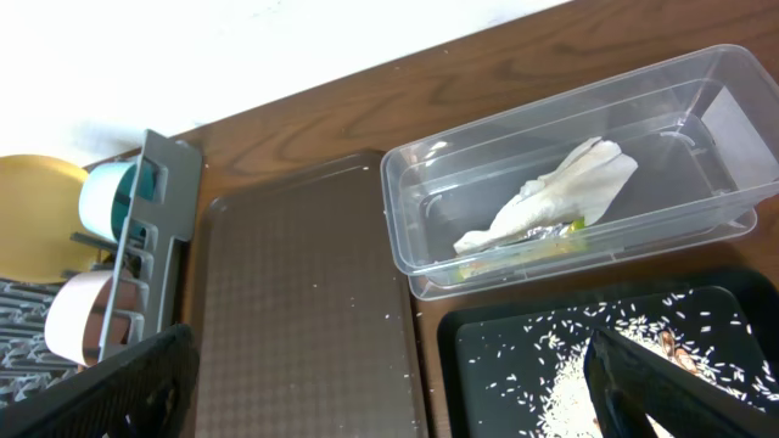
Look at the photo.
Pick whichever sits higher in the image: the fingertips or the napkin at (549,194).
The napkin at (549,194)
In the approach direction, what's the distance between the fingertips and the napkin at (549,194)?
29.3 centimetres
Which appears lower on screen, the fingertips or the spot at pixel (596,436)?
The spot at pixel (596,436)
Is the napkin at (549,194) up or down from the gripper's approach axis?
Down
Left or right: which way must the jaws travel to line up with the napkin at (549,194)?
Right
